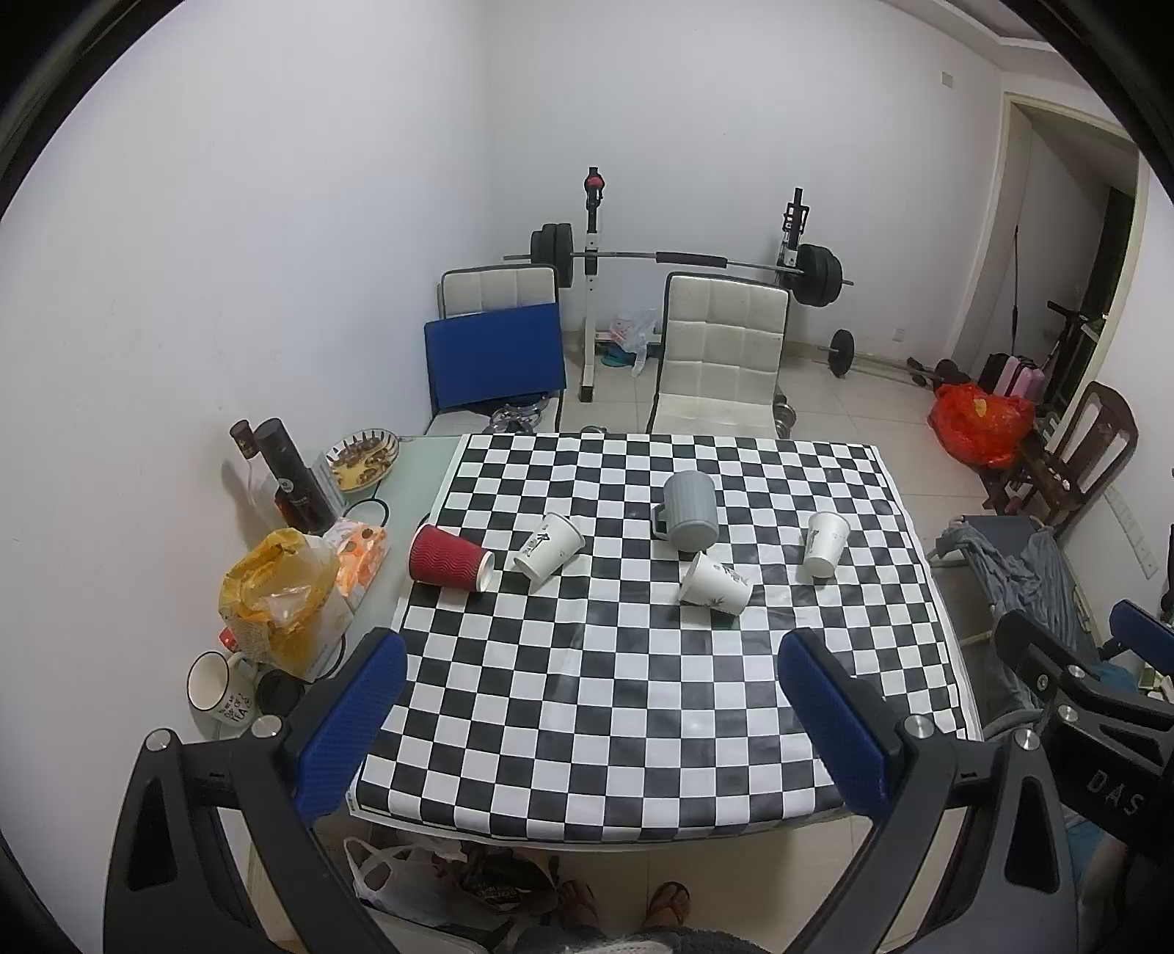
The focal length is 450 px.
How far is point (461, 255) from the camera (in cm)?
155.2
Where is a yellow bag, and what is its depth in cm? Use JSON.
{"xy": [283, 607], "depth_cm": 39.3}
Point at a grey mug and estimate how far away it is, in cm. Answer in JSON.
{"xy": [687, 518], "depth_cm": 65.0}
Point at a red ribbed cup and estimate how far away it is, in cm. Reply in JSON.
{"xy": [442, 558], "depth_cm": 60.7}
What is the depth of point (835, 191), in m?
1.758
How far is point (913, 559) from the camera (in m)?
0.669
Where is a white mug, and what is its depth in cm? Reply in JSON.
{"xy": [711, 584], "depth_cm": 58.8}
